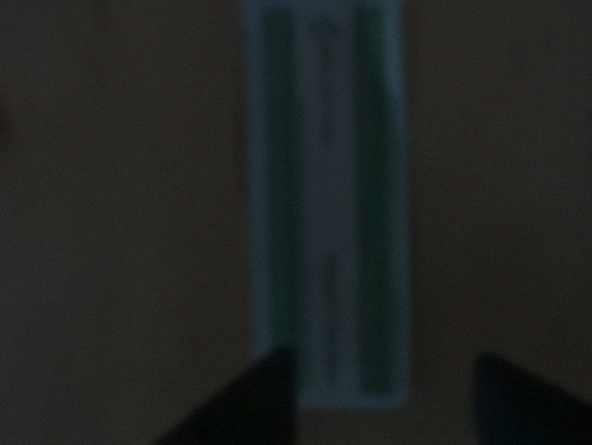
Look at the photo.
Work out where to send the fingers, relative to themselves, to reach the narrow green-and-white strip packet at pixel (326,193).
About 0.013 metres left, 0.030 metres up and 0.028 metres forward.
